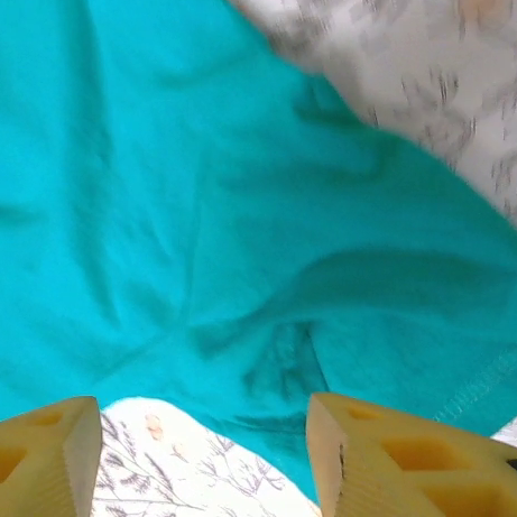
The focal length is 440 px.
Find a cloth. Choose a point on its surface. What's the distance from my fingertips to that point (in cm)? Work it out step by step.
Where the fingertips would meet: at (204, 414), depth ≈ 9.3 cm
Cloth: at (119, 205), depth ≈ 24.3 cm
Ahead = object depth - fingertip depth = 24.3 - 9.3 = 15.0 cm
Right of the fingertips ≈ -4.5 cm
Down from the fingertips ≈ -5.9 cm
Total distance = sqrt(ahead^2 + right^2 + down^2) = sqrt(15.0^2 + (-4.5)^2 + (-5.9)^2) = 16.7 cm
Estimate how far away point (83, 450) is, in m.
0.082
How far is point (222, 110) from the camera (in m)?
0.190
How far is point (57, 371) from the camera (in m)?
0.279
